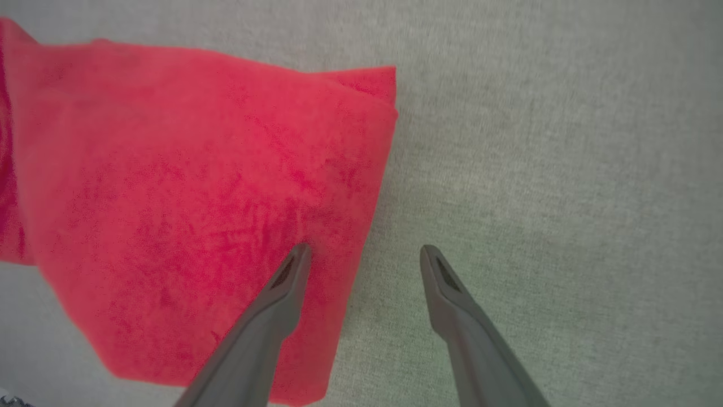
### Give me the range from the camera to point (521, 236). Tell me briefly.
It's roughly 0.139 m from the lens.

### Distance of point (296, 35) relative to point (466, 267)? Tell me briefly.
Looks like 0.159 m.

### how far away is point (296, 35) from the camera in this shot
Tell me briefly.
Roughly 0.159 m.

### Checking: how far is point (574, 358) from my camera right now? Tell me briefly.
Roughly 0.133 m from the viewpoint.

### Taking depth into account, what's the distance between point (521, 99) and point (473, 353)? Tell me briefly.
approx 0.135 m

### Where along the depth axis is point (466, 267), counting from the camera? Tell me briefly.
Roughly 0.140 m.

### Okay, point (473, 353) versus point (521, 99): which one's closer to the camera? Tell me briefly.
It looks like point (473, 353) is nearer.

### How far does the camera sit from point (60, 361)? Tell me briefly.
About 0.164 m from the camera.

